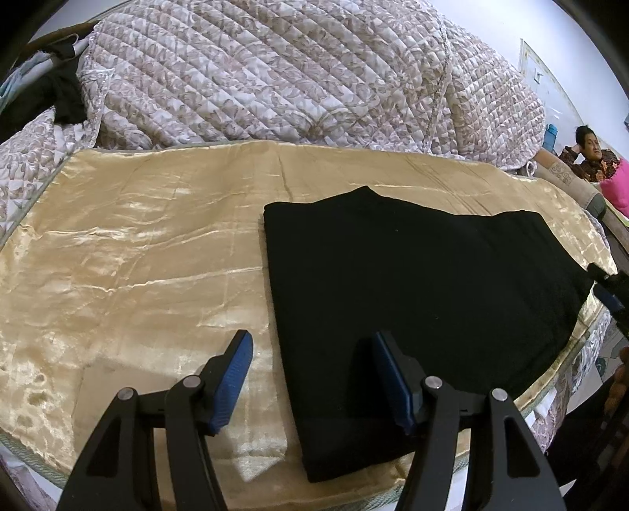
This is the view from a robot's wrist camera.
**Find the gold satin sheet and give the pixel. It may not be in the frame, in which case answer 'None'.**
130,267

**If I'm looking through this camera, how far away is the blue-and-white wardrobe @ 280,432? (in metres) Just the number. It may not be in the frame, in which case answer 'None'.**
None

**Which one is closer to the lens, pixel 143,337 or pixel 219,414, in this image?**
pixel 219,414

